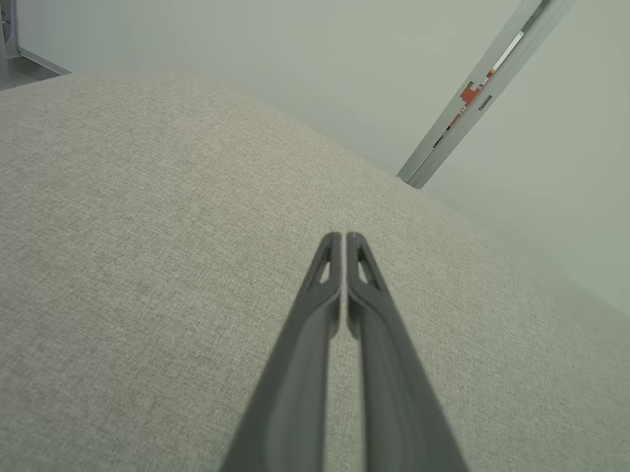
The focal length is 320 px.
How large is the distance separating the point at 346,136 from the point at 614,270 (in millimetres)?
813

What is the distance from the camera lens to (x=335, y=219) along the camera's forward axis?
30.1 centimetres

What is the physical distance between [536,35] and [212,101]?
605 millimetres

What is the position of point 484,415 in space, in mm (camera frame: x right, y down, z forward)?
(121, 128, 222)

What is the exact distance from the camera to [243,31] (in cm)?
64.9

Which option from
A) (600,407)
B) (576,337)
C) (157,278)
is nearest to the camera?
(157,278)

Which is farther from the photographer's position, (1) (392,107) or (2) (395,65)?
(1) (392,107)

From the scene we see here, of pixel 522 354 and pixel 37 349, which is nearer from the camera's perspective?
pixel 37 349

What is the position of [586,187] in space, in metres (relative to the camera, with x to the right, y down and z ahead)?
(0.631, -0.112, 0.691)

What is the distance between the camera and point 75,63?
753 mm

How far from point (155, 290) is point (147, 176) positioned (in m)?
0.101

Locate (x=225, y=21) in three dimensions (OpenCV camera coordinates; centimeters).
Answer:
(-18.3, -44.0, 64.4)

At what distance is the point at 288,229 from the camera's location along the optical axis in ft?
0.867

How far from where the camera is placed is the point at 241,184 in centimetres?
28.1

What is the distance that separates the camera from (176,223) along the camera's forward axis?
22.6 cm

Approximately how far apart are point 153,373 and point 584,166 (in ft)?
2.883

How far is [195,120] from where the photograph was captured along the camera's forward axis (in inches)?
12.83

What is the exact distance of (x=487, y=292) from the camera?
1.072 feet

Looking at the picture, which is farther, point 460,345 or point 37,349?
point 460,345

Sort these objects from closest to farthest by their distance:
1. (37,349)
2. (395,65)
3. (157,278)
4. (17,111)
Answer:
(37,349) < (157,278) < (17,111) < (395,65)

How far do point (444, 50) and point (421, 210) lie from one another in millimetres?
402

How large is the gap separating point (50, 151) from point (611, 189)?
98.5cm

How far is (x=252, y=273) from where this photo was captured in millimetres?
222
